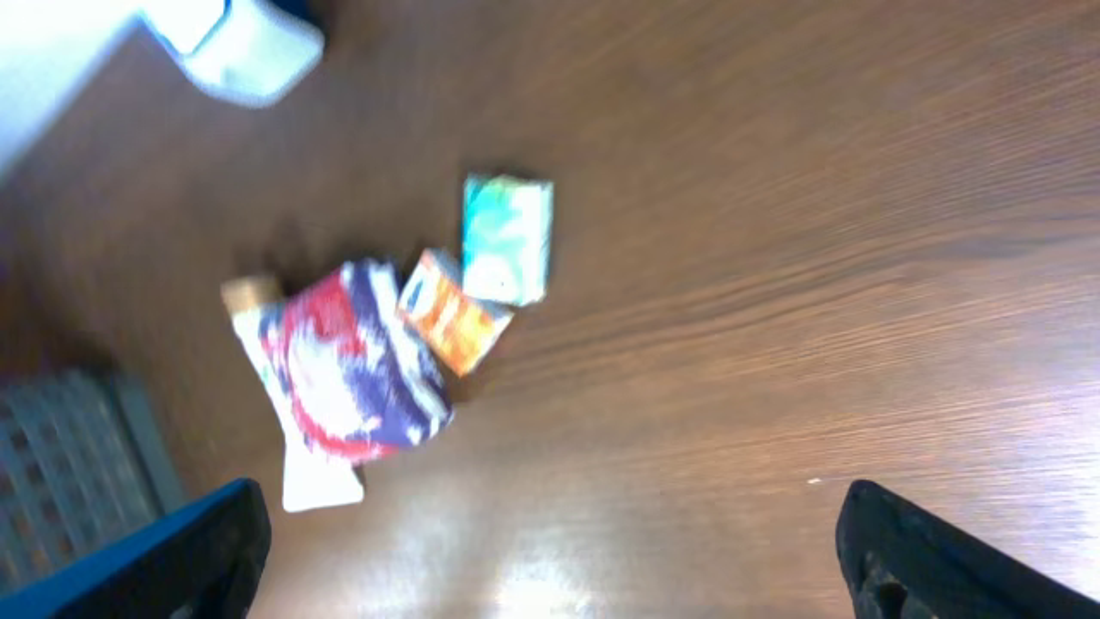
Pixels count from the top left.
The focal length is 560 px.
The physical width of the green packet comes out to 0.055 metres.
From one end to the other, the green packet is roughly 0.078 metres.
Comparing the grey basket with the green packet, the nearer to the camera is the green packet.
